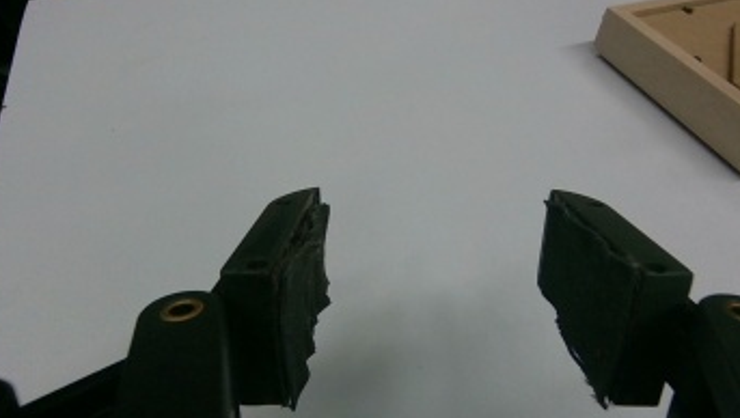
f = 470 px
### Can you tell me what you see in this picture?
I see my two dark gripper fingers above a plain pale surface, with part of a light wooden frame or tray in the upper right corner.

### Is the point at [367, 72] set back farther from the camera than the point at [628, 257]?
yes

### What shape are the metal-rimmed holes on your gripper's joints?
They are round.

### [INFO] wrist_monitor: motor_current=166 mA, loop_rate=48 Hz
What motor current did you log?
166 mA

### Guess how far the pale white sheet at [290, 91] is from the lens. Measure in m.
0.264 m

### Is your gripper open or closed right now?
It's open

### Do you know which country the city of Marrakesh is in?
Marrakesh is in Morocco.

